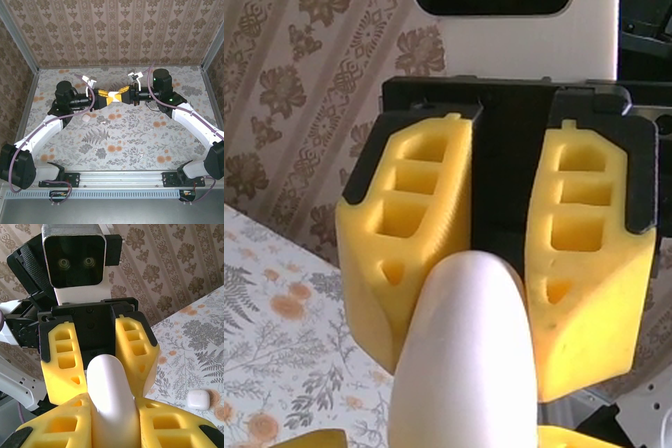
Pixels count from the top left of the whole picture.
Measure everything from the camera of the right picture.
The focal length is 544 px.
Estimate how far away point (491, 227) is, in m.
0.17
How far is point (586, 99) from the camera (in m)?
0.14
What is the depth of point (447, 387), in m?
0.07
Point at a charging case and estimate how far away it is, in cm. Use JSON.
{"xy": [462, 407], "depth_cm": 7.2}
